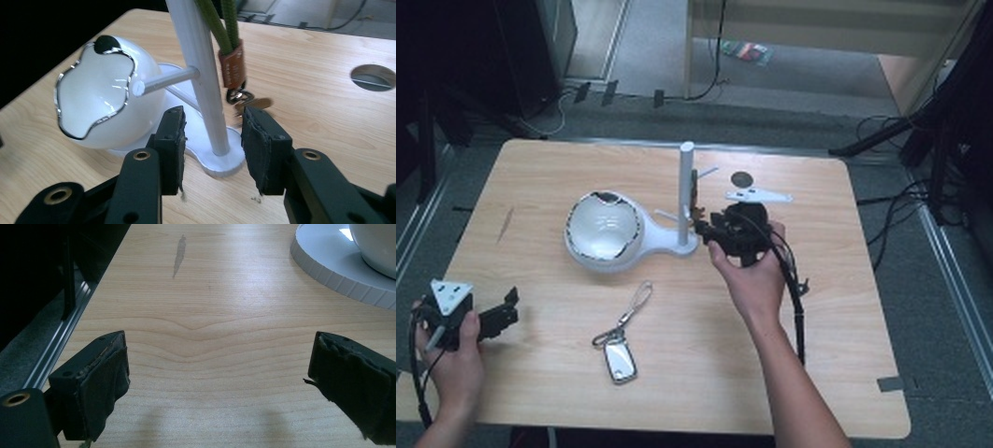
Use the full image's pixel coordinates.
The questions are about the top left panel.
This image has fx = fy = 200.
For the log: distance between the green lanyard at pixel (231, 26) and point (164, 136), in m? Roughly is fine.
0.08
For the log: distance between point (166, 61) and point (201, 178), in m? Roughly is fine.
0.23
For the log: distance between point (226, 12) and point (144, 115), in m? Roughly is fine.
0.14
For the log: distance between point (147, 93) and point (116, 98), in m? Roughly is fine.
0.21
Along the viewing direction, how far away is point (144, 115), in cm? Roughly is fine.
21
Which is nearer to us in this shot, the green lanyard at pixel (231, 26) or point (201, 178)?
green lanyard at pixel (231, 26)
